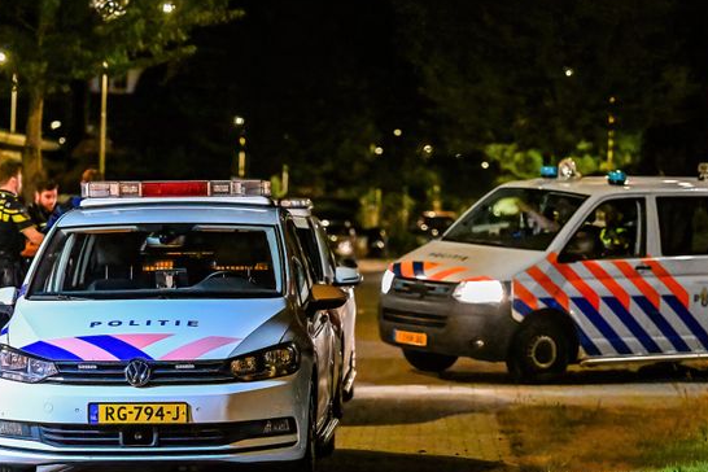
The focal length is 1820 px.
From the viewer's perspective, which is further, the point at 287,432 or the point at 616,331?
the point at 616,331

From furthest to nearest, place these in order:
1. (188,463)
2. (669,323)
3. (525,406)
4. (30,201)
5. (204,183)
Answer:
(30,201) → (669,323) → (525,406) → (204,183) → (188,463)

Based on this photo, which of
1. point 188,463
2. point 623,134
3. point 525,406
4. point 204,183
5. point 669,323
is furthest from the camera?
point 623,134

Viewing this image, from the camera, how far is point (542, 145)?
5730cm

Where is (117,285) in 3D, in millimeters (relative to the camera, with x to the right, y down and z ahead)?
(-1473, 311, 11324)

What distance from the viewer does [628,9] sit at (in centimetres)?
5384

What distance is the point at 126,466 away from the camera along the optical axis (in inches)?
402

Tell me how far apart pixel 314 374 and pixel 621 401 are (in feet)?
18.6

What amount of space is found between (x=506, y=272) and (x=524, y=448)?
4.74m

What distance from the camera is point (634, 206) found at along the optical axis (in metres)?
18.1

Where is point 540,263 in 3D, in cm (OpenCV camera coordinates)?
(179, 27, 1752)

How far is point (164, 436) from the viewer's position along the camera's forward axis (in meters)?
10.1

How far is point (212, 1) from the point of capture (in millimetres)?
28088

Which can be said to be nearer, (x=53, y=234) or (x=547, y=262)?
(x=53, y=234)

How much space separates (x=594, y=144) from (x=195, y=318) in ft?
154

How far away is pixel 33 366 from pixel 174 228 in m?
1.70

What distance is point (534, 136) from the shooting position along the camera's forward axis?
57708 millimetres

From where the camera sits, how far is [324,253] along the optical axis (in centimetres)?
1469

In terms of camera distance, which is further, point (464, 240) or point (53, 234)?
point (464, 240)

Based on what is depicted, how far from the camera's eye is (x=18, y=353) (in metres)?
10.4

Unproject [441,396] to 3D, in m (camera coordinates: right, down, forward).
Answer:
(0.79, 1.44, 16.37)

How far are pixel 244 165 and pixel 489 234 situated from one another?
5657 cm

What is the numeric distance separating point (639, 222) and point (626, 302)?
86cm
